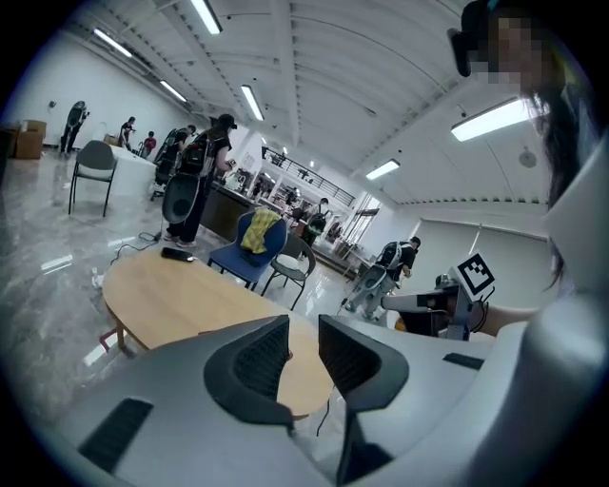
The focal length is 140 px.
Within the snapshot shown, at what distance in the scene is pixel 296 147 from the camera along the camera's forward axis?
355.1 centimetres

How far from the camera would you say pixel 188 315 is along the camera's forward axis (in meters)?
0.394

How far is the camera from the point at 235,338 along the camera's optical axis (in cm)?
6.4

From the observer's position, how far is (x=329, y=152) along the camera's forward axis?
3427 millimetres

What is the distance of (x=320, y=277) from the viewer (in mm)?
2899

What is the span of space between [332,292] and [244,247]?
6.209 feet

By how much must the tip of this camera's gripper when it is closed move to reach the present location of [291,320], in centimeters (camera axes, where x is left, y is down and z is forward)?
(6.9, 32.0, 56.9)

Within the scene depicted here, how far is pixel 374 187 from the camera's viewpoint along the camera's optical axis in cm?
372.7

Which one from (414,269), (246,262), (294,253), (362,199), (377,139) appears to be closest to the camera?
(246,262)

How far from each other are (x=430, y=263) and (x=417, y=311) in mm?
3340

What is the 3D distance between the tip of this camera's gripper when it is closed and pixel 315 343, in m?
0.633

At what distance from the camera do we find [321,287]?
2463 mm

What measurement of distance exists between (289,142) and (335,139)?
54.66 inches

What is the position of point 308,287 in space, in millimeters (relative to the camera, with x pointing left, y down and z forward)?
(-79, 655, 2219)

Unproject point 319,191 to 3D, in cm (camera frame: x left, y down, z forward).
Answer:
(-45.5, -161.5, 406.1)

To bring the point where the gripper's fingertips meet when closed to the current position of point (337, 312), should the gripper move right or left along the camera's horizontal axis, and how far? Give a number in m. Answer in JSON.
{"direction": "right", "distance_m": 0.478}

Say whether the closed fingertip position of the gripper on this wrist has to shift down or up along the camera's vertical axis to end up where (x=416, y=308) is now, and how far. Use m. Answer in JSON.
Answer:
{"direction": "down", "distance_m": 0.043}

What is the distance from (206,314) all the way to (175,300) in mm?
130

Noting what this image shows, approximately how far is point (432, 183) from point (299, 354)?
3480 millimetres

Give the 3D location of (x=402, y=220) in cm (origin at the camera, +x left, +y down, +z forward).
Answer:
(-275.2, -73.0, 350.2)

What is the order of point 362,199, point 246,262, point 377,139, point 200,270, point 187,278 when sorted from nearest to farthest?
1. point 187,278
2. point 200,270
3. point 246,262
4. point 377,139
5. point 362,199

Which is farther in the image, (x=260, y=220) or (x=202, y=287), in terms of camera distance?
(x=260, y=220)

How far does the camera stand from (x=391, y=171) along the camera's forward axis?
2.681 m

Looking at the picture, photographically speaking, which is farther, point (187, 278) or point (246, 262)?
point (246, 262)

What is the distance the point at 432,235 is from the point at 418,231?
0.433 meters

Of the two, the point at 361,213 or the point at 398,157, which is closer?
the point at 398,157

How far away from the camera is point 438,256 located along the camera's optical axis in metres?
2.315
